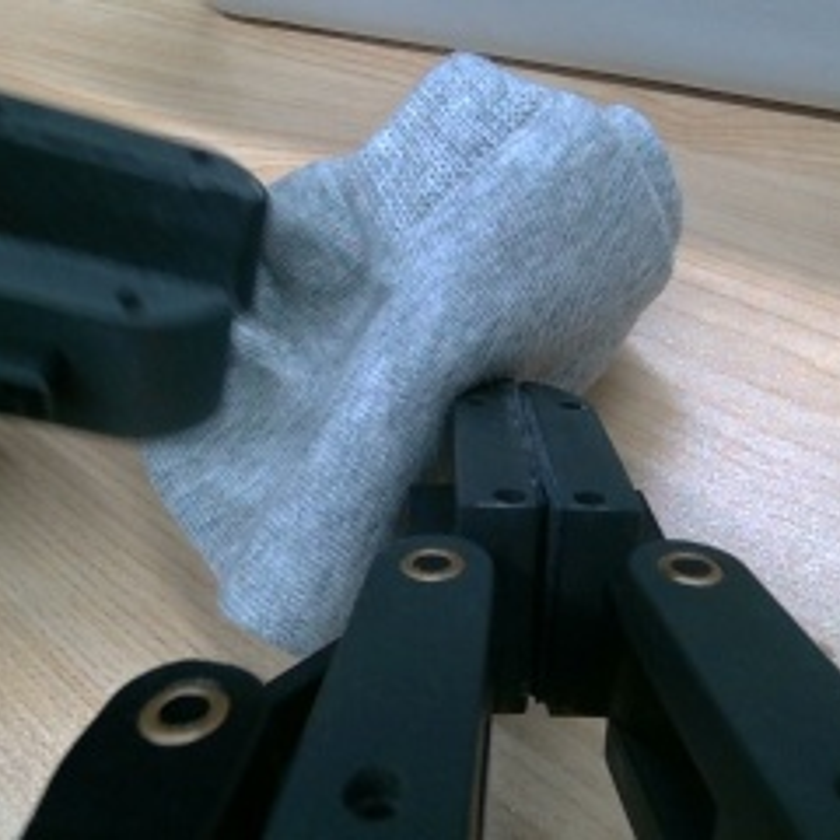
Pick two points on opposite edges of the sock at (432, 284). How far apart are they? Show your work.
Actual span ≈ 7.7 cm
Endpoints: (187, 526), (613, 106)
Apparent span = √((613 − 187)² + (526 − 106)²) = 598 px
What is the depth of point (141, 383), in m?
0.09
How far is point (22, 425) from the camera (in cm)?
16.3
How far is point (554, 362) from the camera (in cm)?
9.7
